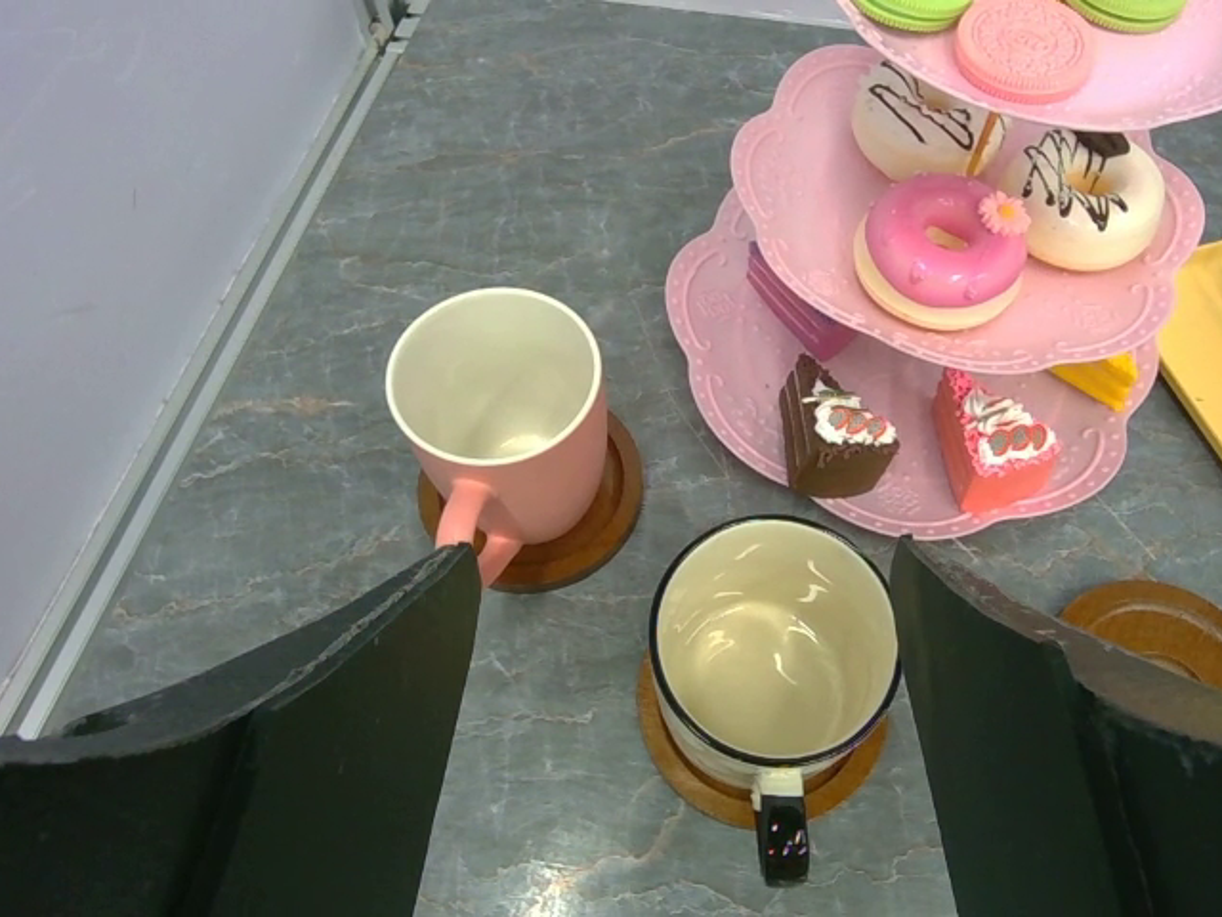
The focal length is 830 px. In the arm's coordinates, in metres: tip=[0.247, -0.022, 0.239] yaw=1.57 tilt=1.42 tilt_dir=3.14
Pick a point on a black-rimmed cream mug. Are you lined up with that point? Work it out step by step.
Black-rimmed cream mug: at (774, 658)
Where the gripper would land if lowered vertically: (676, 780)
Error right in the image ≈ 0.042 m
Error up in the image ≈ 0.052 m
Image right, in the arm's axes = (cos(yaw), sin(yaw)) = (cos(1.57), sin(1.57)) = (0.001, 1.000)
Image up, in the arm's axes = (-sin(yaw), cos(yaw)) = (-1.000, 0.001)
Move = error right × image right + error up × image up = 0.042 × (0.001, 1.000) + 0.052 × (-1.000, 0.001) = (-0.052, 0.042) m
Target = tip + move = (0.247, -0.022) + (-0.052, 0.042) = (0.195, 0.020) m
Distance to move = √((-0.052)² + 0.042²) = 0.067 m
Lined up (within 0.02 m)? 0.067 ≥ 0.02, so no
